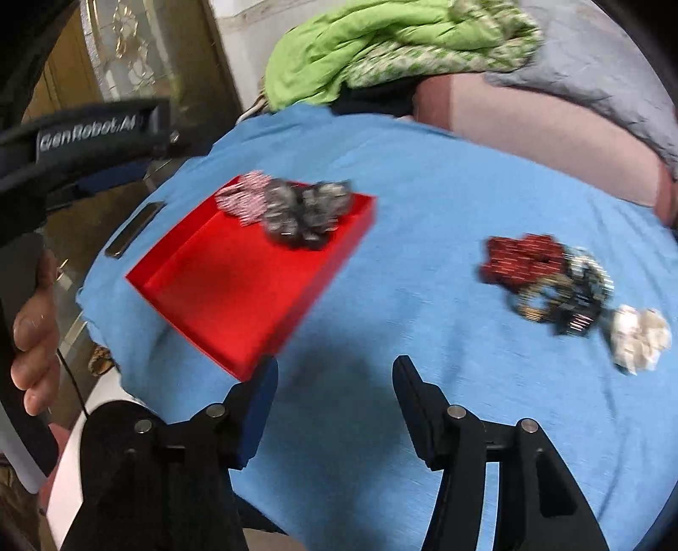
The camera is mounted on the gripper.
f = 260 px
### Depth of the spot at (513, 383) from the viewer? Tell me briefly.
The spot at (513, 383) appears at a camera distance of 15.9 cm.

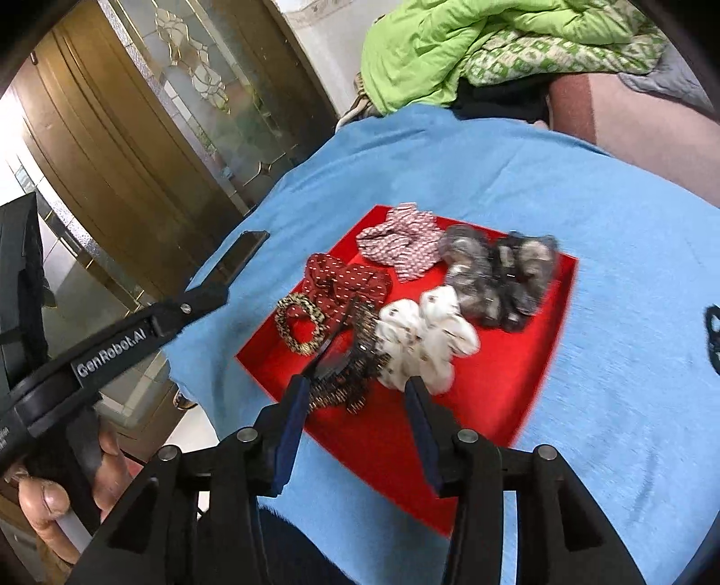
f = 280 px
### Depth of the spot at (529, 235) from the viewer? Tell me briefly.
The spot at (529, 235) appears at a camera distance of 25.3 cm.

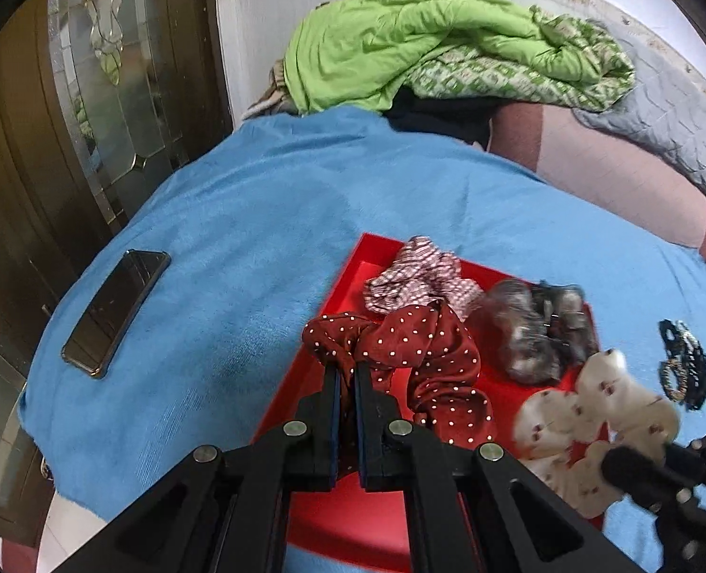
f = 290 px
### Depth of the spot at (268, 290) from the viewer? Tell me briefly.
The spot at (268, 290) appears at a camera distance of 25.2 cm.

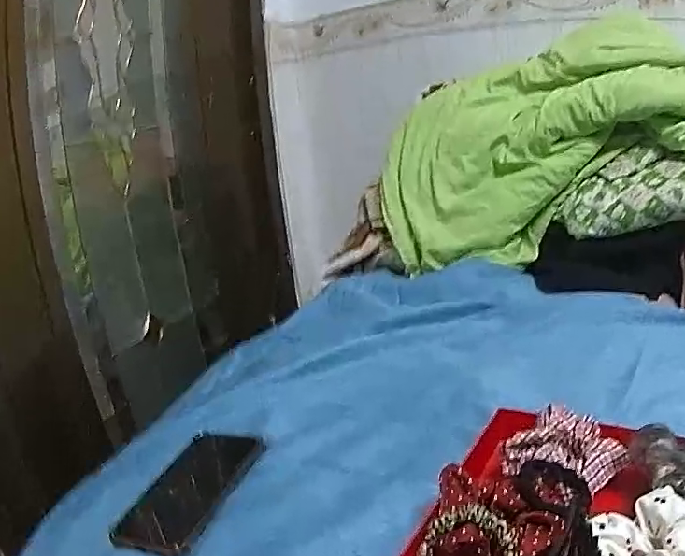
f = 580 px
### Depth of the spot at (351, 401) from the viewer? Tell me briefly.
The spot at (351, 401) appears at a camera distance of 56.7 cm.

